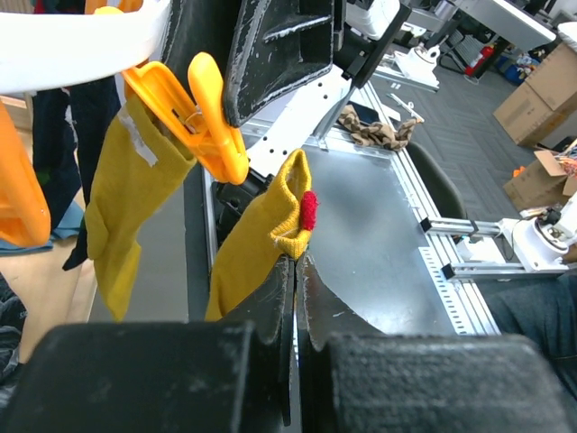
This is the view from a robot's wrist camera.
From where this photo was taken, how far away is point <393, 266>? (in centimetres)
74.1 cm

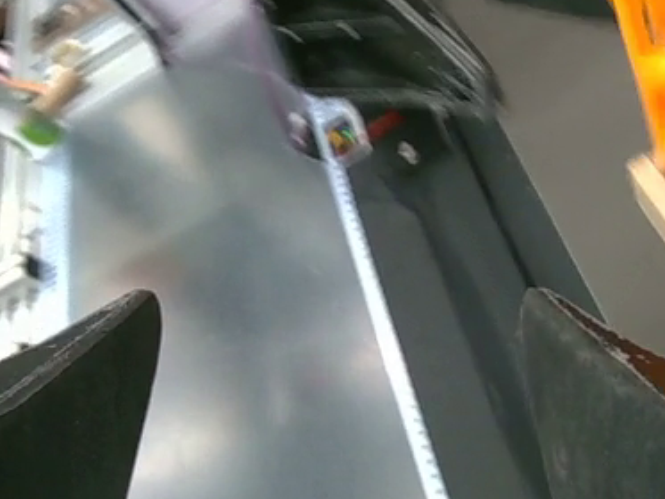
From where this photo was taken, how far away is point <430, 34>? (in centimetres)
18.7 cm

